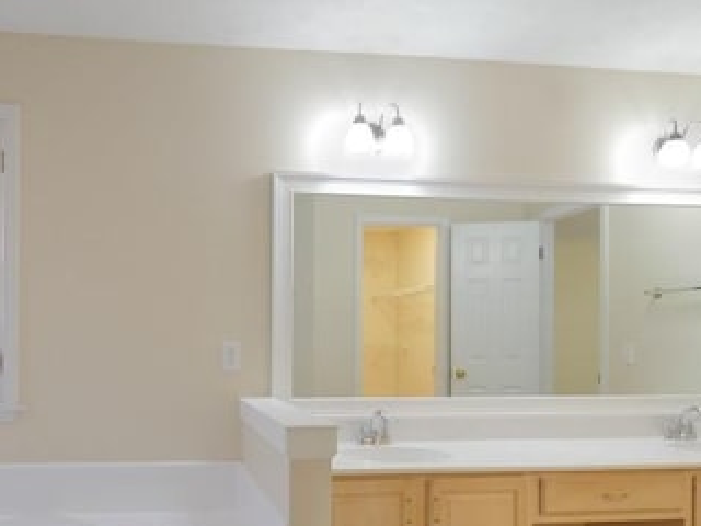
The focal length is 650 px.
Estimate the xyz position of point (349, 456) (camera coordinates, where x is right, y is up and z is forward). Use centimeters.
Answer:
(-1, -74, 245)

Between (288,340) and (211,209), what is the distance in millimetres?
618

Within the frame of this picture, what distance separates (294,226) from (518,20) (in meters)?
1.11

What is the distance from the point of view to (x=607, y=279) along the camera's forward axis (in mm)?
3180

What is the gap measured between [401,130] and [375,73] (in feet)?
0.91

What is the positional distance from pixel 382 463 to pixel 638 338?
1.44 meters

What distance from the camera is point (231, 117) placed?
270 cm

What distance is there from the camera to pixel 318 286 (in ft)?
8.99

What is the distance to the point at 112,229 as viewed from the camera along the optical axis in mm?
2480

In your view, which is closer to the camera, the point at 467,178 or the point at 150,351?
the point at 150,351

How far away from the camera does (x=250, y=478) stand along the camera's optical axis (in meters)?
2.28

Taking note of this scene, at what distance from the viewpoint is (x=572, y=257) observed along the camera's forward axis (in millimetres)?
3134

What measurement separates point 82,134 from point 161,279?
64 cm

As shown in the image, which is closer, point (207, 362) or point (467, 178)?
point (207, 362)

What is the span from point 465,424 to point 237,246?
1222mm

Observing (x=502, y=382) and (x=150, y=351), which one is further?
(x=502, y=382)

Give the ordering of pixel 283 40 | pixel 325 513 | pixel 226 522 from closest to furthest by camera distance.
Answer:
pixel 325 513, pixel 226 522, pixel 283 40

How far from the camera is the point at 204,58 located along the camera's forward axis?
2.69 m

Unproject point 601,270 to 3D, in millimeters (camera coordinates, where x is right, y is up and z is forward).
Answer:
(1071, -59, 3173)

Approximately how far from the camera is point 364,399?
108 inches

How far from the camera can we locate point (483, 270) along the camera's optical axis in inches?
118

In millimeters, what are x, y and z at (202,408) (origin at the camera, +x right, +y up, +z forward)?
(-595, -586, 2506)

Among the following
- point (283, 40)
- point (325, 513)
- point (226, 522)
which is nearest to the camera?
point (325, 513)
